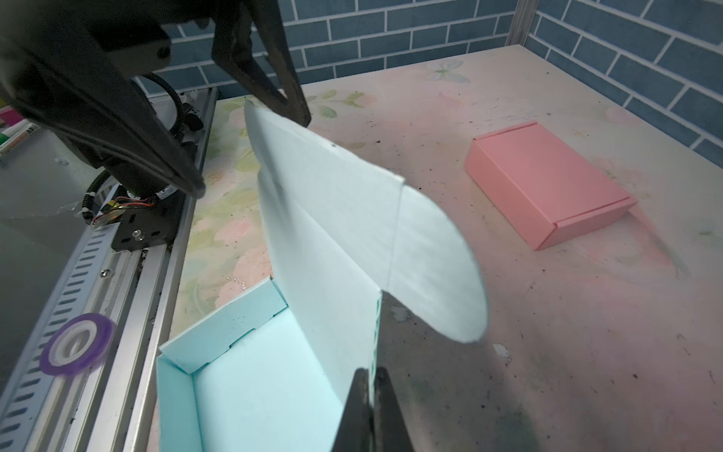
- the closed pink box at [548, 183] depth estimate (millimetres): 288
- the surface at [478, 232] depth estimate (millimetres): 306
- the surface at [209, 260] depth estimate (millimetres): 306
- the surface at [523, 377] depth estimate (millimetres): 218
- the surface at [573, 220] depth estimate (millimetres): 257
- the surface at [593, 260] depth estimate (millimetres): 278
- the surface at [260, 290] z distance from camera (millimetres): 235
